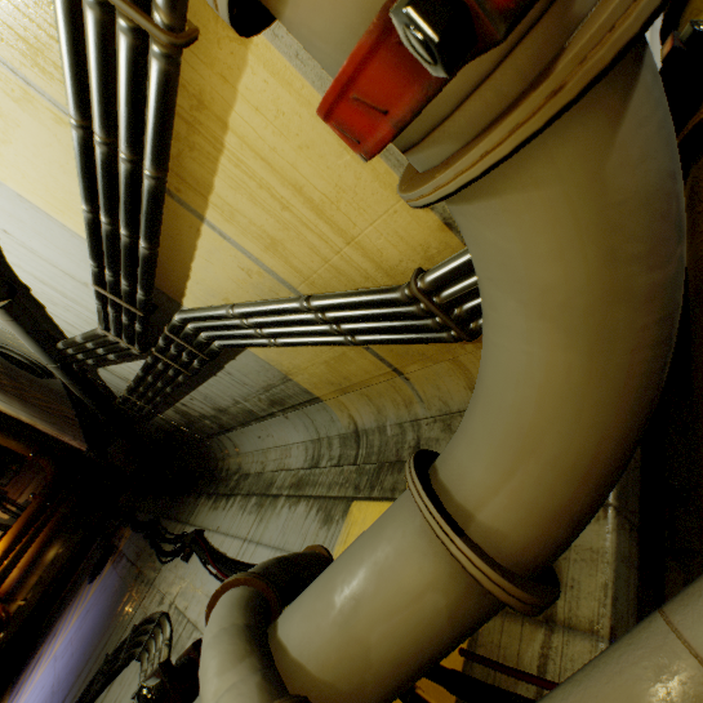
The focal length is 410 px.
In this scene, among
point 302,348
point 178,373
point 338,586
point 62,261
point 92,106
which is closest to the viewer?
point 338,586

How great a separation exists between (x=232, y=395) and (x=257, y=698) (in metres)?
3.32

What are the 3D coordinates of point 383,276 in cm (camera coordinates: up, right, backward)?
(37, 16, -206)

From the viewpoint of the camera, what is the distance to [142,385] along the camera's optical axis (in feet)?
16.3

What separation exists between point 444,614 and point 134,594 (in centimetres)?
651

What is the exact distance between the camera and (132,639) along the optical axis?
4777mm

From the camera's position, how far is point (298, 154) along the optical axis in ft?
5.56

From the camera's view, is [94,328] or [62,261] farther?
[94,328]

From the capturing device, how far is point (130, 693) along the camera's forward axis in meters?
4.10

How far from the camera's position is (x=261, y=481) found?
15.7 ft

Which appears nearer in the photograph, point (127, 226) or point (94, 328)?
point (127, 226)

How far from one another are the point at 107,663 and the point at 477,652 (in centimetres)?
530

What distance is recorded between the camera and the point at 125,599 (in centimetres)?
627

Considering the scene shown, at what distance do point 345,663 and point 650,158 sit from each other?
1.63 m

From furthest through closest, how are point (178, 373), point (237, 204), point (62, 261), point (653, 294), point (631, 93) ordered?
1. point (178, 373)
2. point (62, 261)
3. point (237, 204)
4. point (653, 294)
5. point (631, 93)

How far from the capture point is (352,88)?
2.50ft

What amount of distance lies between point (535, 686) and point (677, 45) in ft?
10.4

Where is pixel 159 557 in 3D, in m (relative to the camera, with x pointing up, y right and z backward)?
(-3.01, -2.78, -6.06)

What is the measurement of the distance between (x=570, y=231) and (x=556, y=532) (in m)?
0.84

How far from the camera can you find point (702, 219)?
1.84 m

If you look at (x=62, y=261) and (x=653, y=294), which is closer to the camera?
(x=653, y=294)

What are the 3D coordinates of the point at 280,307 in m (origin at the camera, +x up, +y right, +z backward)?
(0.25, -0.41, -2.44)

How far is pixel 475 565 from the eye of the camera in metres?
1.13
